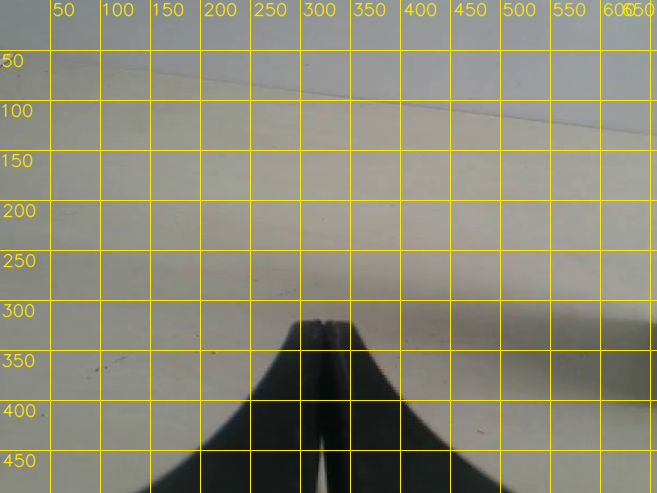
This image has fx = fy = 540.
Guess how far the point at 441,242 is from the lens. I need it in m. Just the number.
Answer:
0.454
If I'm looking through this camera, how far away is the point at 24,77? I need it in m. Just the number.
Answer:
0.603
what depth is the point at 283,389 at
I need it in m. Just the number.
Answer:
0.088
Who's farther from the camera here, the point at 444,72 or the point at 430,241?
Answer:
point at 444,72
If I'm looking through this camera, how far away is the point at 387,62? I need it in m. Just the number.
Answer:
0.640
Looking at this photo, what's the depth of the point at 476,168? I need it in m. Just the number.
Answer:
0.565
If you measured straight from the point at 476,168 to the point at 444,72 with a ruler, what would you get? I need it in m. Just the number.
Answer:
0.151
